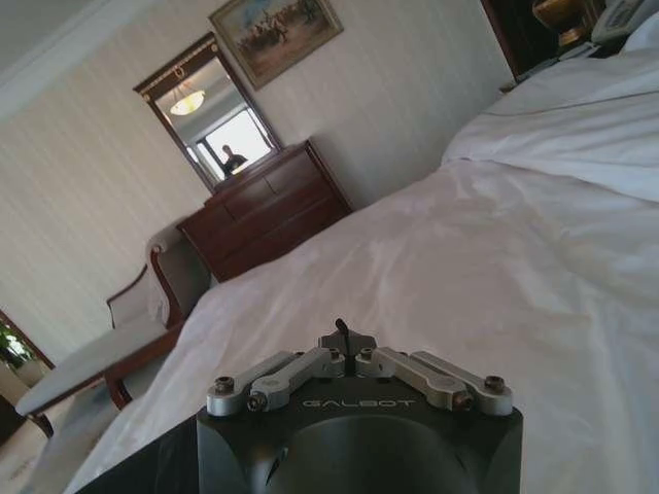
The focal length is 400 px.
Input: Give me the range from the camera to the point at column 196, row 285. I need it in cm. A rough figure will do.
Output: About 315 centimeters from the camera.
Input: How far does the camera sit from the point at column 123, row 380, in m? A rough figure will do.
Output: It's 1.62 meters away.
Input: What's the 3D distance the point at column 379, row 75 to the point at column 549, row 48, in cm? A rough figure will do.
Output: It comes to 116 centimeters.
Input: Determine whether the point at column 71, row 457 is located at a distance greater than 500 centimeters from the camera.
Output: no
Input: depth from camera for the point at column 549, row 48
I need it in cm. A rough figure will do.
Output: 273 centimeters from the camera.
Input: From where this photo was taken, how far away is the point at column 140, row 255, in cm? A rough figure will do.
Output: Maybe 347 centimeters.
